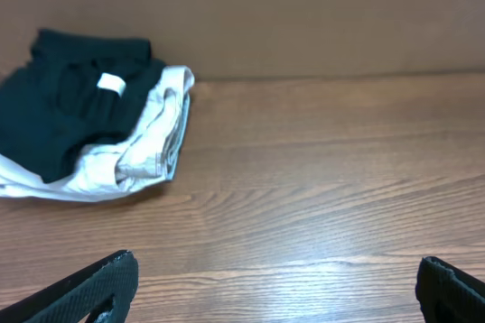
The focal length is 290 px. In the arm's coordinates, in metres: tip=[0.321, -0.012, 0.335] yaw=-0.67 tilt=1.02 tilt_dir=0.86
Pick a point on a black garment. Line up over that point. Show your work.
Black garment: at (54, 114)
Where the gripper would land: below the picture
Gap right in the picture: about -0.276 m
Gap up in the picture: about 0.231 m
Picture right, in the arm's axes = (cos(yaw), sin(yaw)) = (cos(-0.67), sin(-0.67)) = (0.784, -0.621)
Picture up, in the arm's axes = (-sin(yaw), cos(yaw)) = (0.621, 0.784)
Move = gap right * picture right + gap up * picture up = -0.276 * (0.784, -0.621) + 0.231 * (0.621, 0.784) = (-0.073, 0.353) m
Target = tip + move = (0.321, -0.012) + (-0.073, 0.353) = (0.248, 0.341) m
Length of the move = sqrt((-0.073)^2 + 0.353^2) = 0.360 m
Lined up before the move (within 0.02 m)? 0.360 >= 0.02, so no
